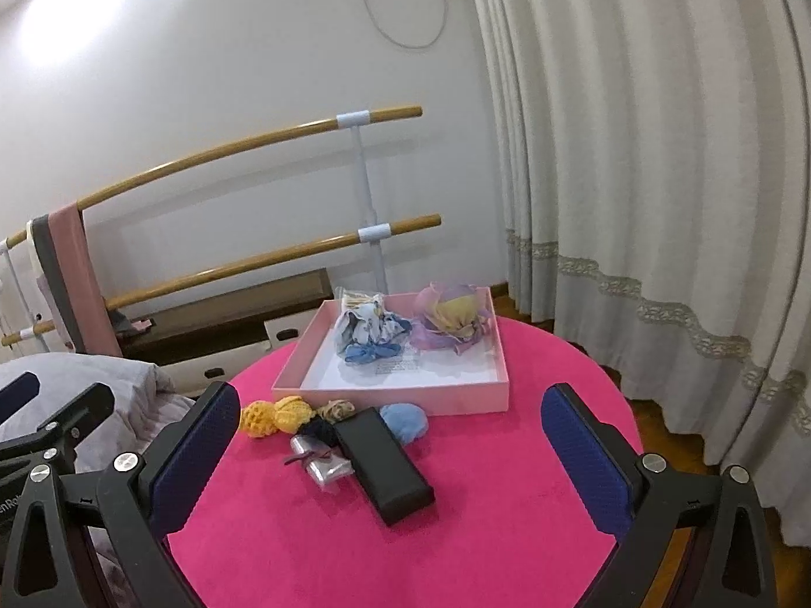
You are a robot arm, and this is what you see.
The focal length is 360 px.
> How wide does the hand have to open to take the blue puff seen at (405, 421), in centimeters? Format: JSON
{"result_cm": 3.9}
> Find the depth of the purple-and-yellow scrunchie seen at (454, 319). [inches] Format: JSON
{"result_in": 18.5}
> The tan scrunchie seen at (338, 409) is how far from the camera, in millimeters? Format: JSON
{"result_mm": 374}
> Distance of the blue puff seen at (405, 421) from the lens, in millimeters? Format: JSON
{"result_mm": 353}
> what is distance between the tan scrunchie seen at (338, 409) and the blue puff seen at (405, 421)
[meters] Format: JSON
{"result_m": 0.075}
